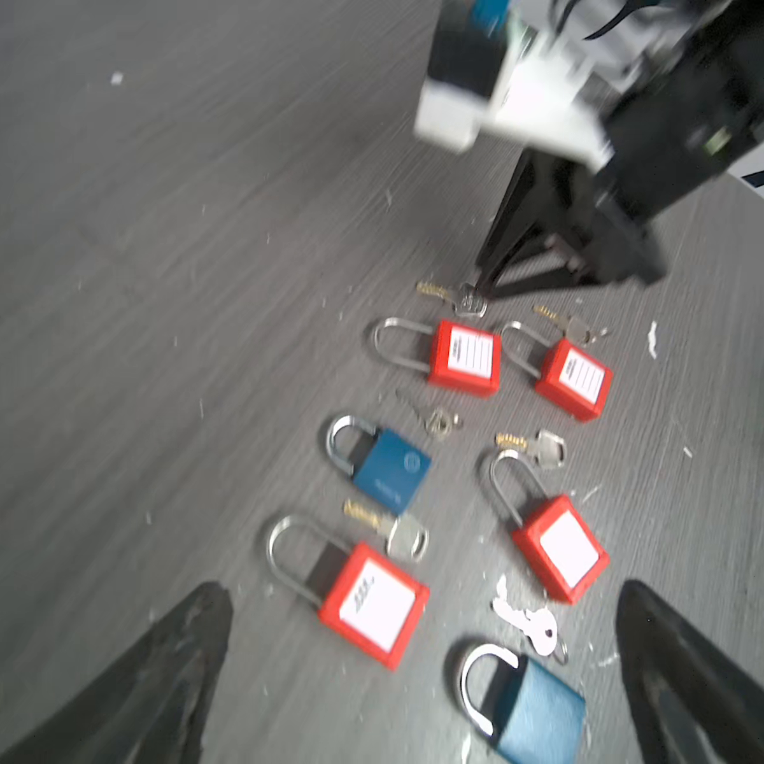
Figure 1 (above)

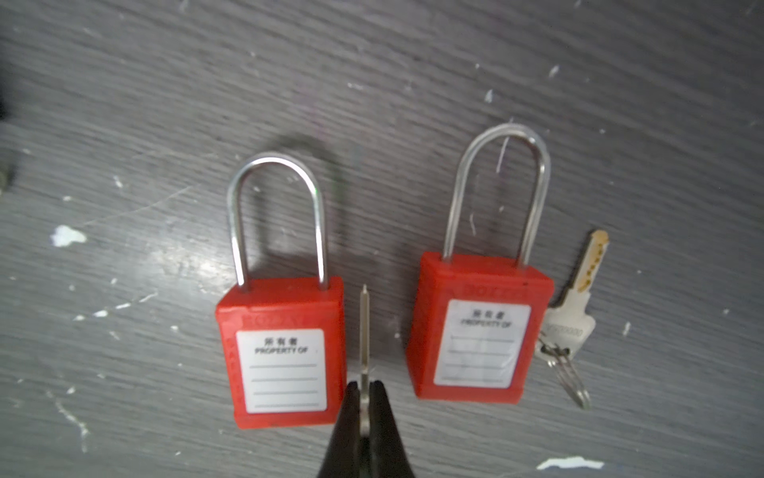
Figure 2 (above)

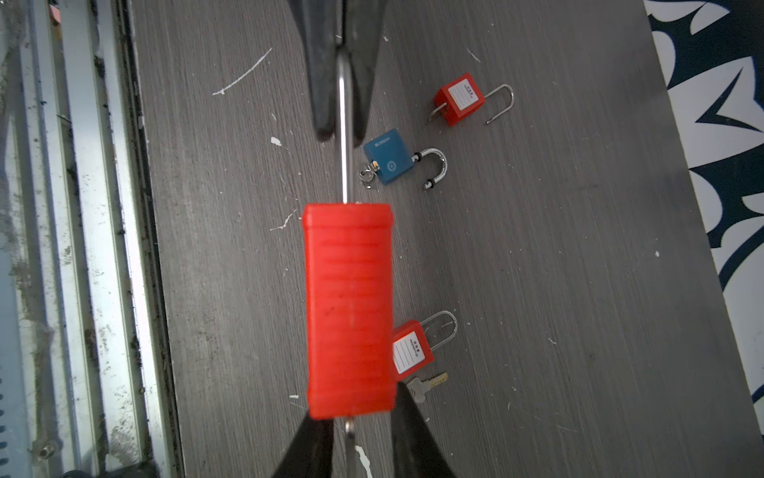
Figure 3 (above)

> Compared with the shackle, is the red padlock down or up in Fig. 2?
down
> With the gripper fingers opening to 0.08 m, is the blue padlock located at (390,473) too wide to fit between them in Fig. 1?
nope
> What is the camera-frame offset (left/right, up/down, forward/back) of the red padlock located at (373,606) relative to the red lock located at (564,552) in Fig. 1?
left 0.109 m, down 0.010 m and back 0.037 m
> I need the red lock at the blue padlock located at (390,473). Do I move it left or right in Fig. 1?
left
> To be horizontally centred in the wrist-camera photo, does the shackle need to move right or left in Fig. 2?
right
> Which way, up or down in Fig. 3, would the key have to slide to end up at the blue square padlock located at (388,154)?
up
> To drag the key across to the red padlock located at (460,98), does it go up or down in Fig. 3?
up
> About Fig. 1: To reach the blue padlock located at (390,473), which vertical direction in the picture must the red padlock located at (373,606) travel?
up
